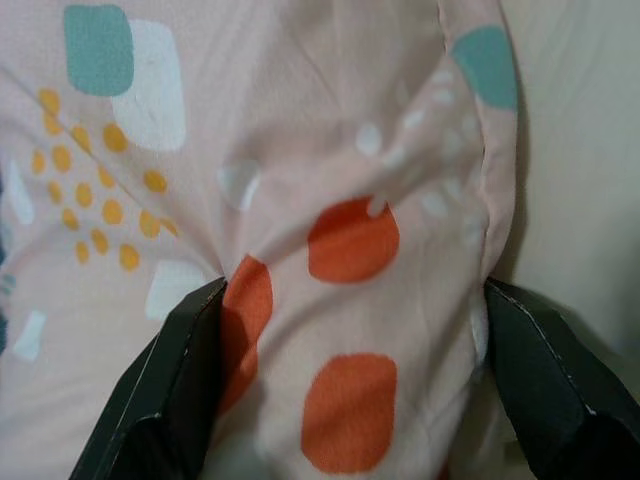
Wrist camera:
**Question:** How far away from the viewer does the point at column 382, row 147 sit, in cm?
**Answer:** approx. 9.9 centimetres

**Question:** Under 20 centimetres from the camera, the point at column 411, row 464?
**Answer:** yep

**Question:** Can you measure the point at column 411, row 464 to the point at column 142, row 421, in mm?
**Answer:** approx. 57 millimetres

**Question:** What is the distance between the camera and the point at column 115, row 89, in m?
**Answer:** approx. 0.107 metres

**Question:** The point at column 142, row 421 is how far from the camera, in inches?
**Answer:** approx. 2.6 inches

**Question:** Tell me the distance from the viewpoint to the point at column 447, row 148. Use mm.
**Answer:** approx. 96 millimetres

